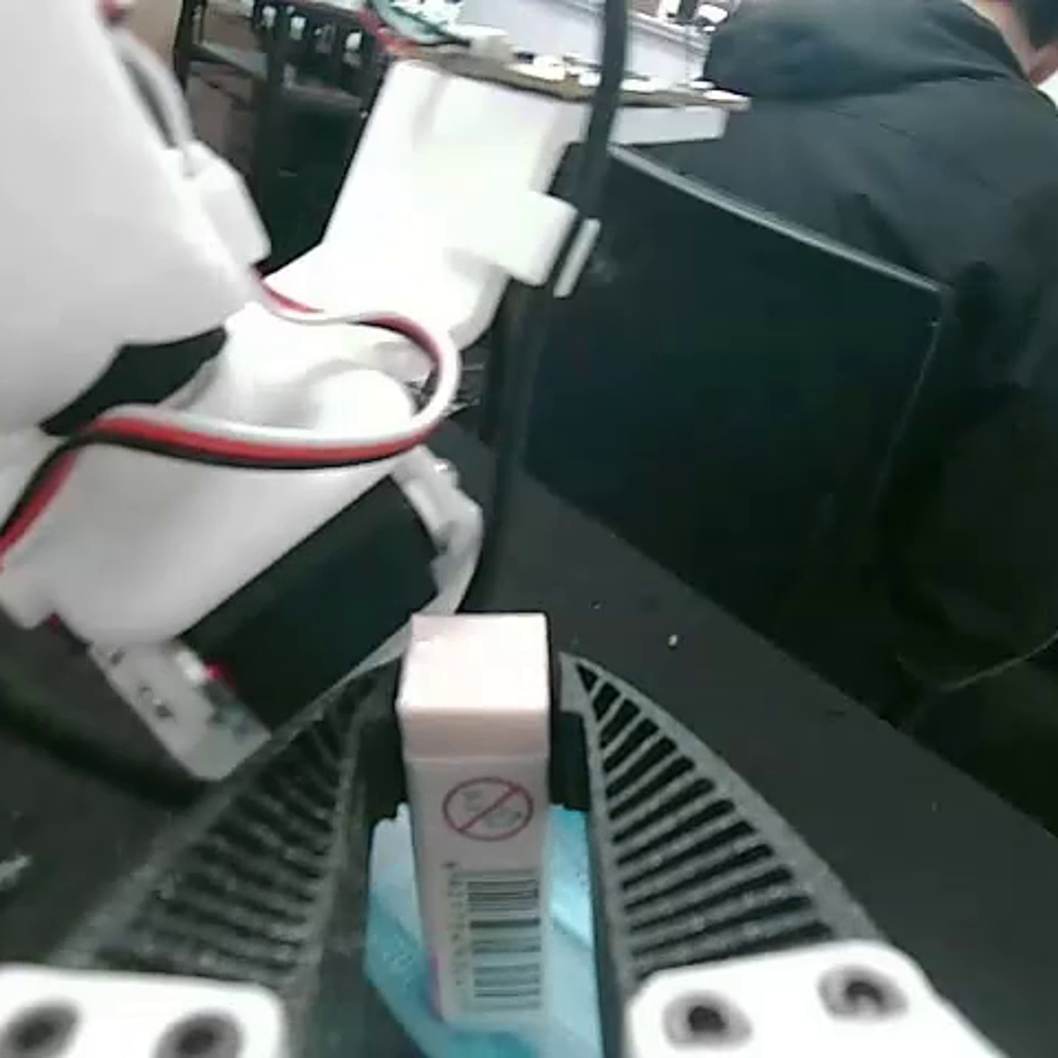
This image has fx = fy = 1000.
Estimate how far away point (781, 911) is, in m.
0.09
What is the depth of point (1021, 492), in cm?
65.2
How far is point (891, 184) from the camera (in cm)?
62.9
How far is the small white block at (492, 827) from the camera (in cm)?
12.7
